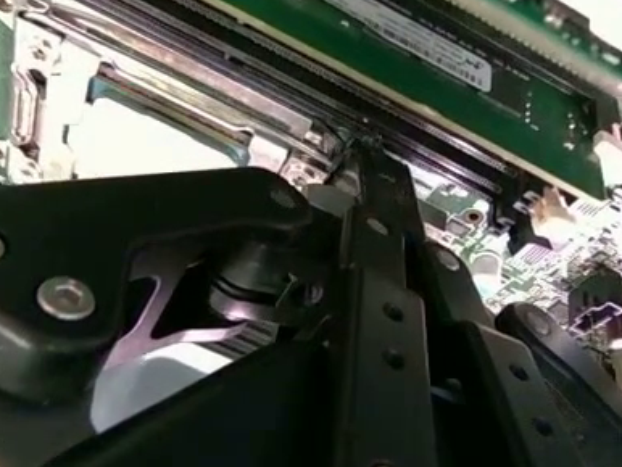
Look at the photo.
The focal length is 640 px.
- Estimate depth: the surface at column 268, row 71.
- 144 millimetres
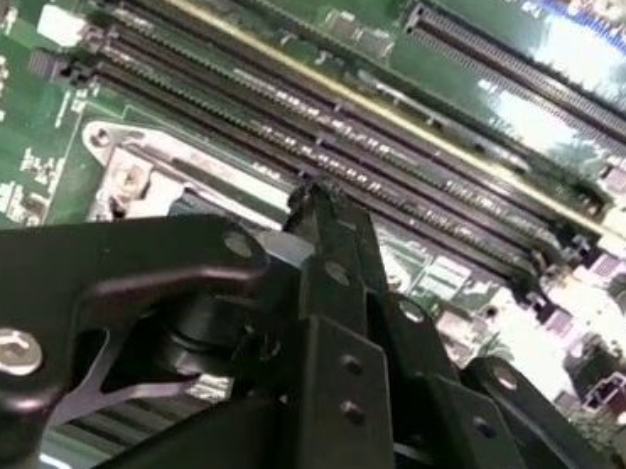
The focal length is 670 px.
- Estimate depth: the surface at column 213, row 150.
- 188 millimetres
